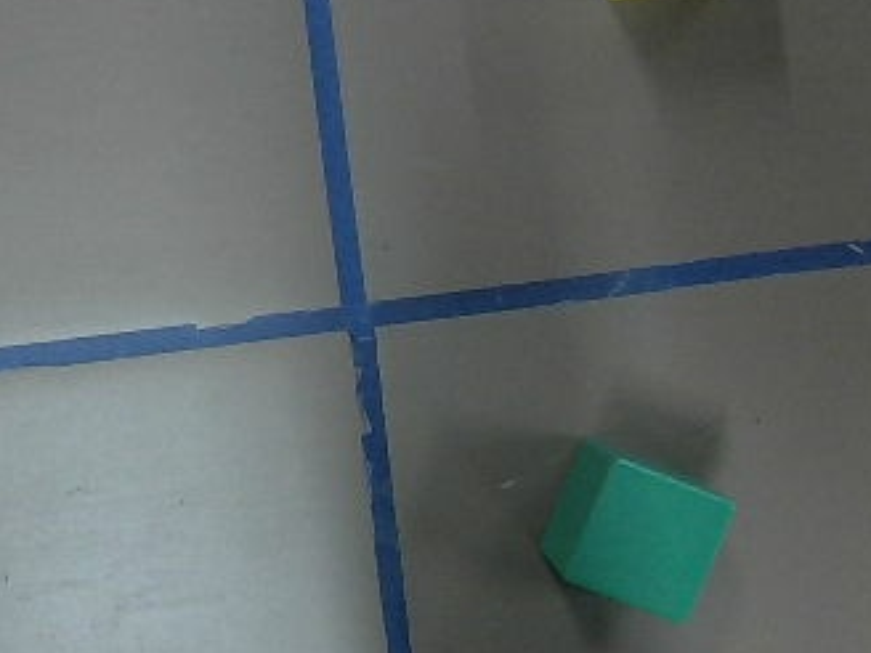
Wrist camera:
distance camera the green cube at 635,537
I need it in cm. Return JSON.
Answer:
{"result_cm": 43.6}
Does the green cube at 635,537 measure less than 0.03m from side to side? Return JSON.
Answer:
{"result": false}
